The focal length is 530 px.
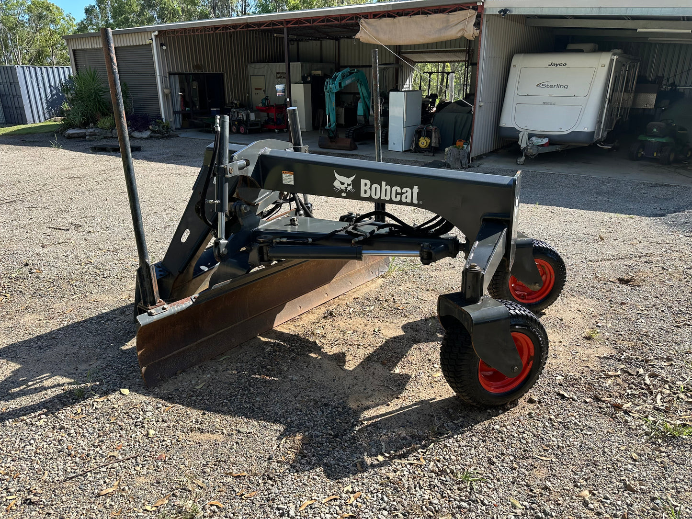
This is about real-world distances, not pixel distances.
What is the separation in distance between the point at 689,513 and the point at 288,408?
2015 mm

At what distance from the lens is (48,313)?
432 centimetres

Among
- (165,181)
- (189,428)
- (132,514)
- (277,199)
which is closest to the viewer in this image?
(132,514)

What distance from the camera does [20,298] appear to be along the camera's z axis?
4598 mm

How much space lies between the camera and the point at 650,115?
14.5 metres

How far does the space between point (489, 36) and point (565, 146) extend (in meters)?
2.94

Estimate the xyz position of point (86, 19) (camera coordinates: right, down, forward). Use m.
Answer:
(-23.21, -21.43, 46.97)

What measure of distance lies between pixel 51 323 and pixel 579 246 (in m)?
5.29

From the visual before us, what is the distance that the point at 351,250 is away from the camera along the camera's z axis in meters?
3.30

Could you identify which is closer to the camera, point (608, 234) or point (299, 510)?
point (299, 510)

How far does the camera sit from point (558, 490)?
8.05 feet

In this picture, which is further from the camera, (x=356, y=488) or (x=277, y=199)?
(x=277, y=199)

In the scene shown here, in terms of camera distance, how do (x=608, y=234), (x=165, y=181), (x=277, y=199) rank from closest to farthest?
(x=277, y=199) < (x=608, y=234) < (x=165, y=181)

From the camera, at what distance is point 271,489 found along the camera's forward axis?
2.47m

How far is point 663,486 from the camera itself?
2471mm

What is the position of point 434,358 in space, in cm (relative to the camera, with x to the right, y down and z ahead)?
(61, 69, 364)

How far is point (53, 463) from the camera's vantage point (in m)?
2.65

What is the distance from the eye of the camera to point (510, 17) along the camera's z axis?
38.0 ft

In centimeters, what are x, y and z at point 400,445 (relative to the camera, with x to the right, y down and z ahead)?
(28, 98, 276)

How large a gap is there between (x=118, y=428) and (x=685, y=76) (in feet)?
60.8

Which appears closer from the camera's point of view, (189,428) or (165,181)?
(189,428)

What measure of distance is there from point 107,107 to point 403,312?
16.8 metres

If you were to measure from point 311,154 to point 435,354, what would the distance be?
162 centimetres
